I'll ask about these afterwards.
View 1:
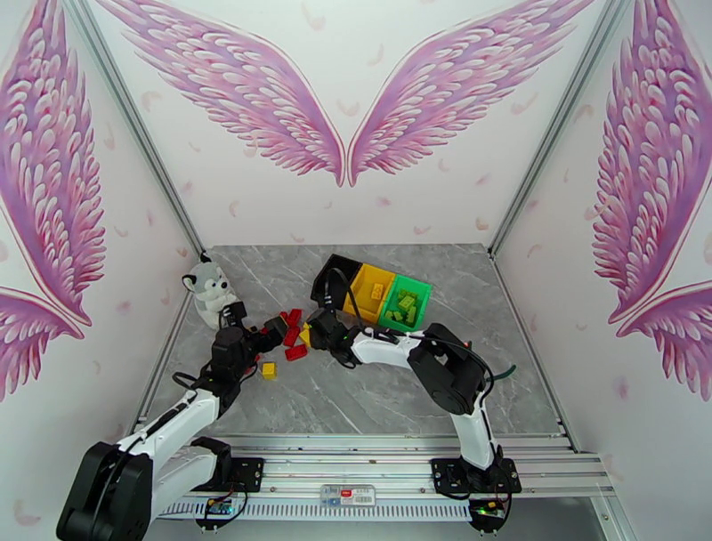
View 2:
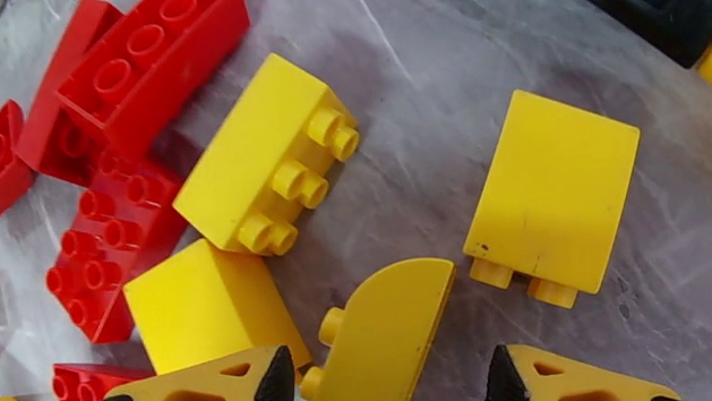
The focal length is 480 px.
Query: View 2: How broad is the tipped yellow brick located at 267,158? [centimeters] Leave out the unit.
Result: 4.7
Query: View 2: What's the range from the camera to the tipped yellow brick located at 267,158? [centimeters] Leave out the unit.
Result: 11.2
